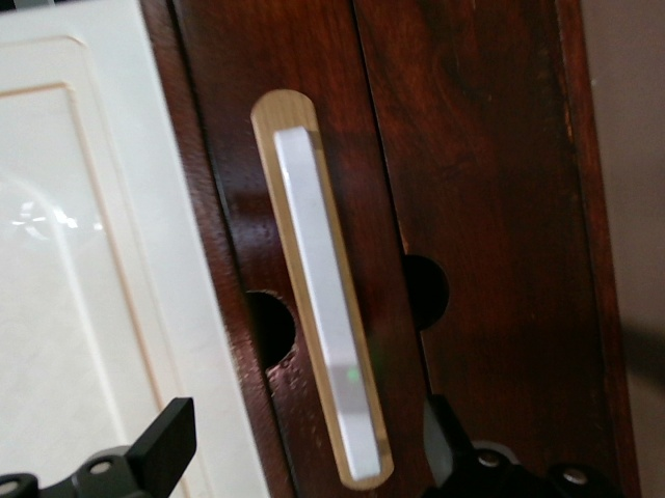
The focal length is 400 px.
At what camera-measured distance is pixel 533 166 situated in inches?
8.02

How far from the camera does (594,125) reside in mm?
202

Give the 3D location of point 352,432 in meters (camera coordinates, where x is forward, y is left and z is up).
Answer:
(0.183, -0.008, -0.081)

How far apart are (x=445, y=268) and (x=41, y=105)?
0.672ft

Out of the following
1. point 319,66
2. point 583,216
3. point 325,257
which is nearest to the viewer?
point 325,257

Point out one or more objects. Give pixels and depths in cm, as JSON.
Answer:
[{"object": "white bar handle", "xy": [317, 301], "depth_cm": 17.2}]

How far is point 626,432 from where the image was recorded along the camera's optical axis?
0.227 meters

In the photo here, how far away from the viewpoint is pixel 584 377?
0.222m

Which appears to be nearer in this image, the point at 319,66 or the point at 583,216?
the point at 319,66

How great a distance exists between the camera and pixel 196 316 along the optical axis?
0.199 metres

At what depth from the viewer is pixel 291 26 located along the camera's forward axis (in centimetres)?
18.5

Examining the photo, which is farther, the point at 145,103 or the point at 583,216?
the point at 583,216

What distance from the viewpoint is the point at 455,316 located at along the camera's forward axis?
0.211 m

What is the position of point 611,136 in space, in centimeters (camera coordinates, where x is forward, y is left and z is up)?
(19.4, -13.4, 5.7)

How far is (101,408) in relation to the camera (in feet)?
0.662

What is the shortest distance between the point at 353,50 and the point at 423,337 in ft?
0.480

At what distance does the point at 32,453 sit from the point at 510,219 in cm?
27.1

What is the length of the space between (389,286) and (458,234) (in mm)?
44
